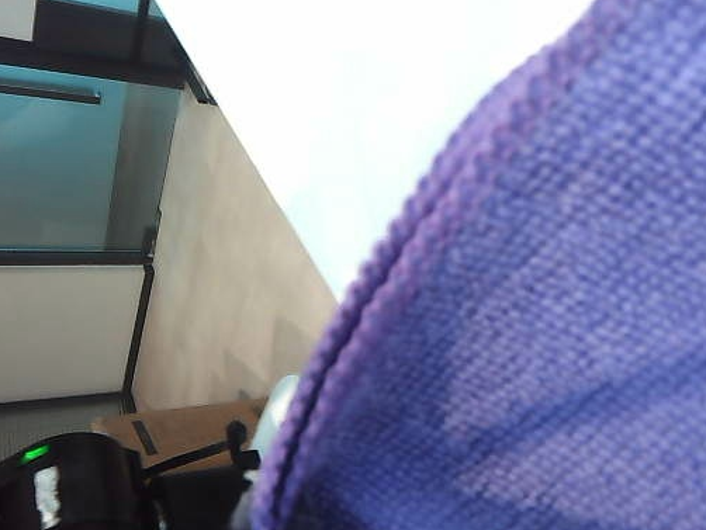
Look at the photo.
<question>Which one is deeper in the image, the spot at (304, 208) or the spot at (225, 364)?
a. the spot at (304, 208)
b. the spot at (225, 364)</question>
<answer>b</answer>
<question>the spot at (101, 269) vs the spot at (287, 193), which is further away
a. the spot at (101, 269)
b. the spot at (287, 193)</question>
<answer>a</answer>
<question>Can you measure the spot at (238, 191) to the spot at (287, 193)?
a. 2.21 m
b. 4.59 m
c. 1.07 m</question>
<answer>a</answer>
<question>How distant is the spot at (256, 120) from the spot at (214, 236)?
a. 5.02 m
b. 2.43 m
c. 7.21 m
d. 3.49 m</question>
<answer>b</answer>
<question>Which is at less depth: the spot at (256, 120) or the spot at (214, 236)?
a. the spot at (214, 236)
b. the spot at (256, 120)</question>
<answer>b</answer>
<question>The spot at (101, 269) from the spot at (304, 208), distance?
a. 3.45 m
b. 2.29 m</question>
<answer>a</answer>
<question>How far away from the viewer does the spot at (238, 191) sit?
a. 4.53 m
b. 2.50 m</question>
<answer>b</answer>
